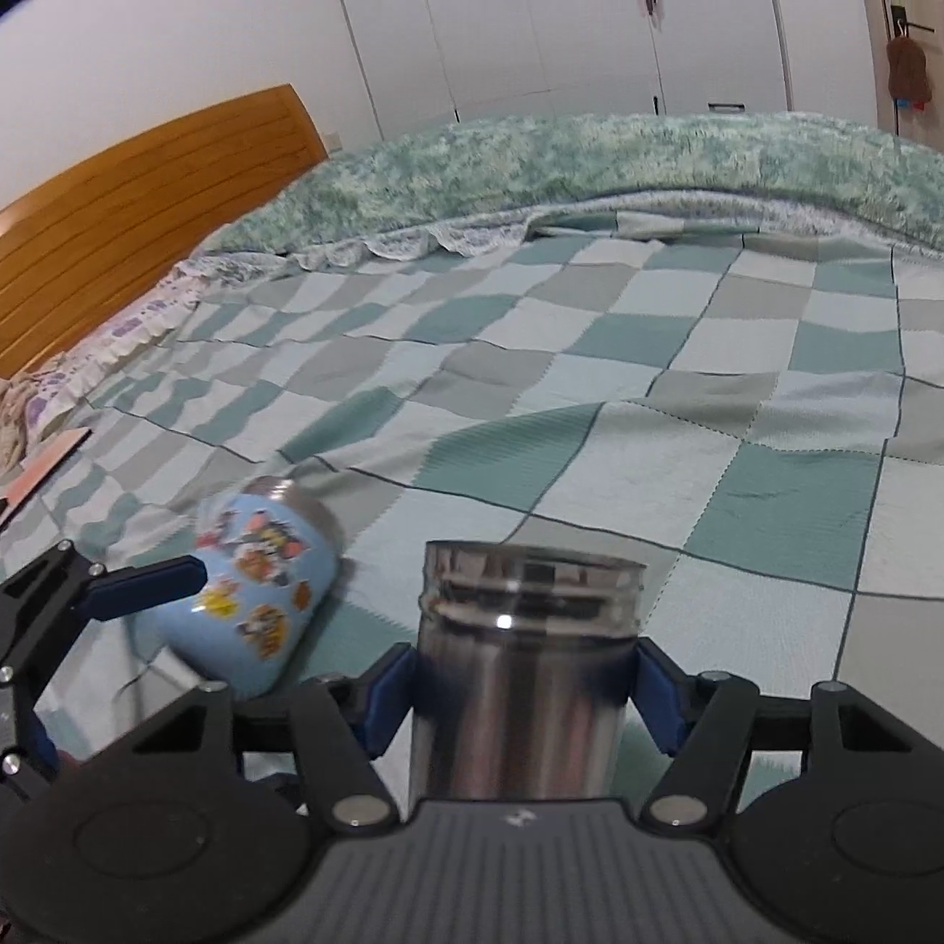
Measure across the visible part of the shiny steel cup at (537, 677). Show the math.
Actual span ~ 5.0 cm
Opposite edges: (417, 670), (633, 683)
Span in pixels = sqrt((633 - 417)**2 + (683 - 670)**2) = 216 px
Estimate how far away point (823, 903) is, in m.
0.039
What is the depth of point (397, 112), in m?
1.825
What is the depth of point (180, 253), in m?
1.271
